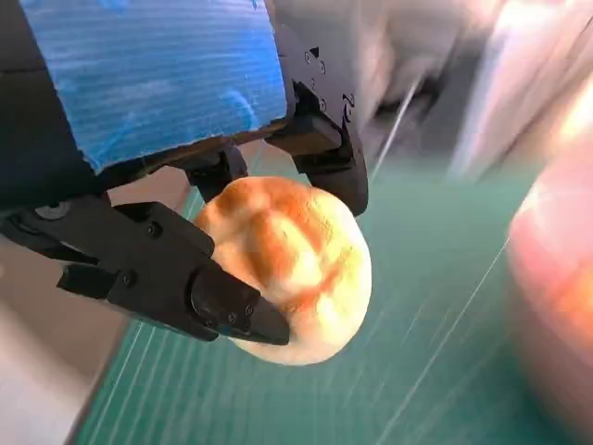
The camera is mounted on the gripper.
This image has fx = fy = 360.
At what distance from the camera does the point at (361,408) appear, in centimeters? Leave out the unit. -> 22.5
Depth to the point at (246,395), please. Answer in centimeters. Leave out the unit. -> 23.0
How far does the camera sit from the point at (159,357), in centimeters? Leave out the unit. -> 24.9
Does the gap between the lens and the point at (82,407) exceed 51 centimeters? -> nope
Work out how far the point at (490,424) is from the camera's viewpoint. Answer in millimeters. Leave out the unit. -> 220
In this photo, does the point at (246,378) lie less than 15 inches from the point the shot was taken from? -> yep
